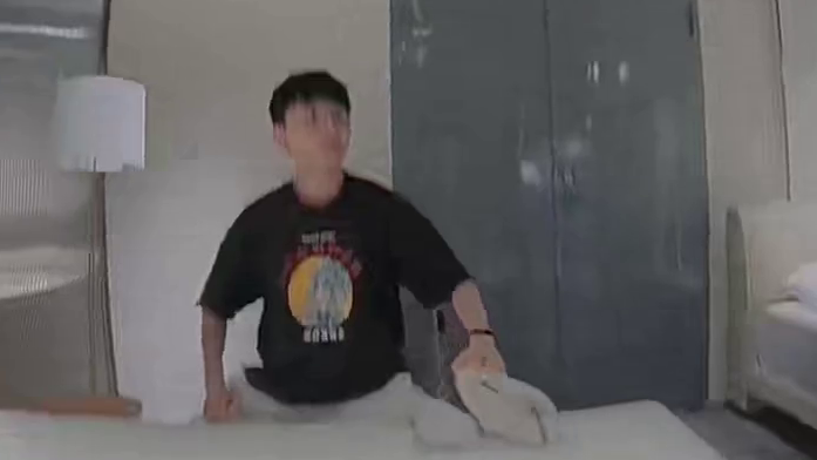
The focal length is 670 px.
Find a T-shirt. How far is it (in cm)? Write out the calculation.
Pixel: (329, 269)
Edges: (255, 384), (391, 191)
Apparent span = √((391 - 255)² + (384 - 191)²) = 236 px
Actual span ≈ 58.1 cm
Depth = focal length · actual span / apparent span = 670 · 58.1 / 236 = 164.9 cm
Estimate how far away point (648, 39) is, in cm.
298.1
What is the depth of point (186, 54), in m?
2.784
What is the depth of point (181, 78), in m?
2.782
